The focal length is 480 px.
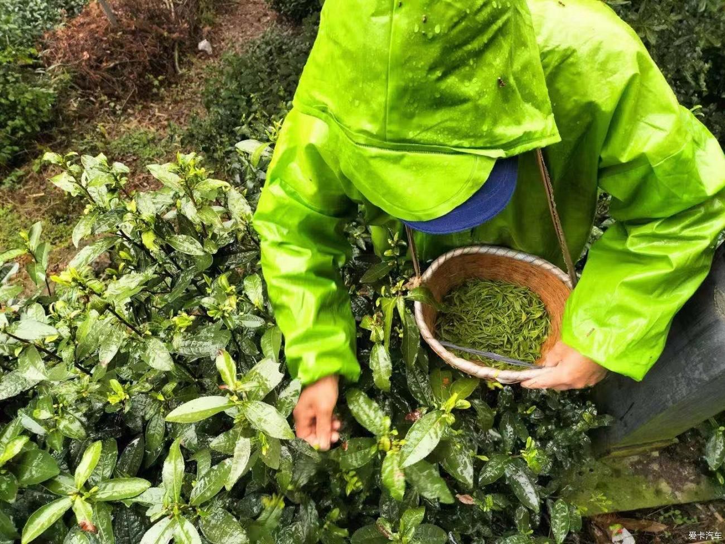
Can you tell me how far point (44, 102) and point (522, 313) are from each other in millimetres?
4131

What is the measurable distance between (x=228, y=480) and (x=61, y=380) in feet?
2.03

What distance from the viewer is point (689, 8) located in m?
2.62

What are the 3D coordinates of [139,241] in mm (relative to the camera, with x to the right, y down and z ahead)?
(-789, -106, 1700)

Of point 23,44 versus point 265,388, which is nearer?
point 265,388

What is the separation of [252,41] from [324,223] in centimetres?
342

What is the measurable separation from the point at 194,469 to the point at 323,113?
1.24m

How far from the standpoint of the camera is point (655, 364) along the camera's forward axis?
1625mm

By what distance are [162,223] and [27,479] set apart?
0.84 meters

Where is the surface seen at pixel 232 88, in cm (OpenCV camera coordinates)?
(-99, -140, 369)

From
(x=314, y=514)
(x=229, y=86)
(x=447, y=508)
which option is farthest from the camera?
(x=229, y=86)

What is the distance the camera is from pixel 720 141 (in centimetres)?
292

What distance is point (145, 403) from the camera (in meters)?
1.50

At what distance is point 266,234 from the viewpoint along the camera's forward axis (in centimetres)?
147

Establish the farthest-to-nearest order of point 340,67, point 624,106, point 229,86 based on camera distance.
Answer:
point 229,86 → point 624,106 → point 340,67

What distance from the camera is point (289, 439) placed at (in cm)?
131

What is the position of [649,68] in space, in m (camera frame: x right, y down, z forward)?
(0.71, -0.50, 1.19)

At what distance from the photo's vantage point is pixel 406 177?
36.8 inches

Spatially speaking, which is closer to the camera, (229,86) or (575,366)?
(575,366)

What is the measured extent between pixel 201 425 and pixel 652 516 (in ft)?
6.69

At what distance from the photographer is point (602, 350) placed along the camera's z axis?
56.1 inches

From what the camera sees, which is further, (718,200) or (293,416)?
(293,416)

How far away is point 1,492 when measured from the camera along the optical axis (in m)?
1.22
